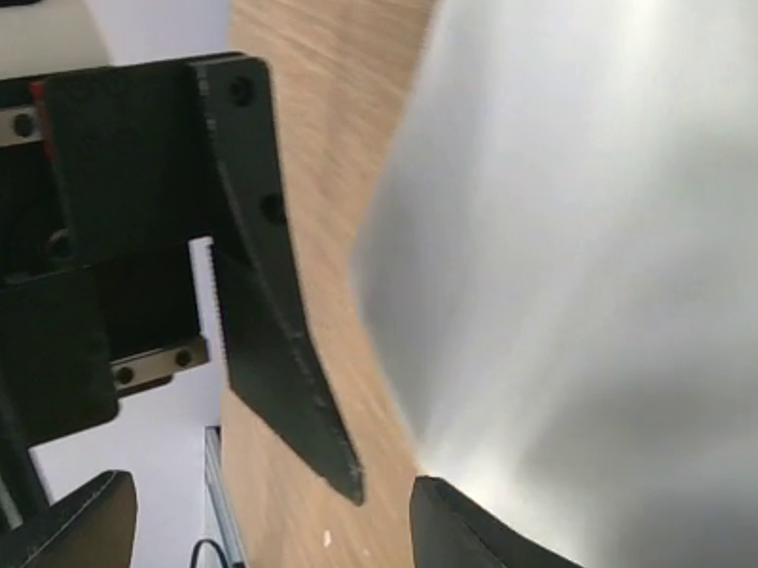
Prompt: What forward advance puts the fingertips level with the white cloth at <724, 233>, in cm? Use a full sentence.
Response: Along where the gripper points, the separation between its tips and the white cloth at <724, 233> is 2.9 cm.

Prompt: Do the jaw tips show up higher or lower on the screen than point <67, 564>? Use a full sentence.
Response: In the photo, the jaw tips appear higher than point <67, 564>.

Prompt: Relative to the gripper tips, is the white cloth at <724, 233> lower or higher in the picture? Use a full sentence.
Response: The white cloth at <724, 233> is higher in the picture.

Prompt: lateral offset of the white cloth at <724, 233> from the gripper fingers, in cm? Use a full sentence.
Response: The arm's lateral step to align the jaws with the white cloth at <724, 233> is 8.5 cm right.

